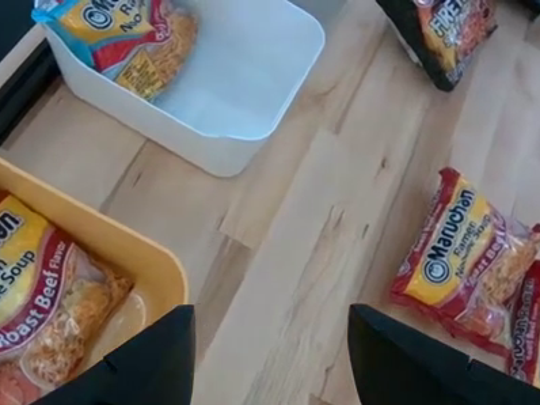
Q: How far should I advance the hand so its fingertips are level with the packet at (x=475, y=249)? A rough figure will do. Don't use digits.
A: two hundred sixty-four millimetres
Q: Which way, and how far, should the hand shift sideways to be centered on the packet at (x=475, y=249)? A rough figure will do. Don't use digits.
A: right: two hundred four millimetres
